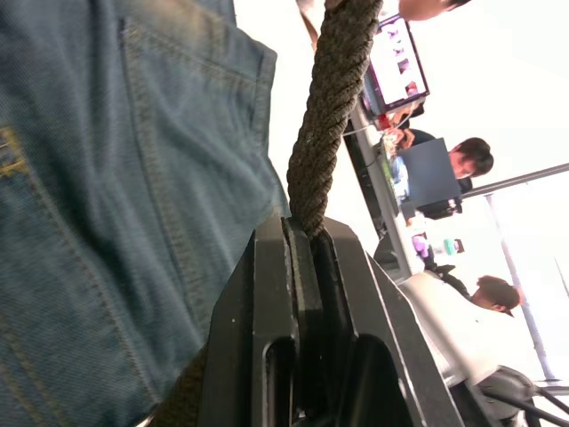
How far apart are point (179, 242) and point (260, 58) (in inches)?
9.34

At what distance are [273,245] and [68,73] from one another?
16.6cm

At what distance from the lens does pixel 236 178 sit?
0.980 ft

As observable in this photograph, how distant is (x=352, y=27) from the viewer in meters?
0.074

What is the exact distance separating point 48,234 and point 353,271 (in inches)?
5.66

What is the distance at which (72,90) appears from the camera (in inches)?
6.93

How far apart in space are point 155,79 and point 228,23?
14.2 centimetres

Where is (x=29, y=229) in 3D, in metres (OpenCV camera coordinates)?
(-0.106, 0.007, 0.146)

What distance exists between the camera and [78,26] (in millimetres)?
189

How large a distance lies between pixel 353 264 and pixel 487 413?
0.128 m

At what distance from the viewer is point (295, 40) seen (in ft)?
1.954

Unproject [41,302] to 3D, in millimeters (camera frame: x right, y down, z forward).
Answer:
(-98, 37, 142)

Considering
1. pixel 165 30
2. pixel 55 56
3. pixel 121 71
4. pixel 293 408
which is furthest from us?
pixel 165 30

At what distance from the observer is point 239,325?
0.060 metres

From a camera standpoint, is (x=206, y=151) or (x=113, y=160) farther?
(x=206, y=151)

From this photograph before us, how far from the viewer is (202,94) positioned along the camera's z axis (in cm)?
29.0

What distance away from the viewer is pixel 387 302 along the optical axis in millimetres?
64

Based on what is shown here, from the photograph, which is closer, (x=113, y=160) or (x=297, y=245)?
(x=297, y=245)

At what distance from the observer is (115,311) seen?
171 millimetres

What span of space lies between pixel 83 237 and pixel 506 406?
0.913 feet

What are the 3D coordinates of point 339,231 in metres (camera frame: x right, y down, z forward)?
(0.012, 0.004, 0.078)

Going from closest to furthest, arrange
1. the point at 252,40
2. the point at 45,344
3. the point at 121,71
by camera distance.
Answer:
the point at 45,344 < the point at 121,71 < the point at 252,40

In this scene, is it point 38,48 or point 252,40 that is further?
point 252,40
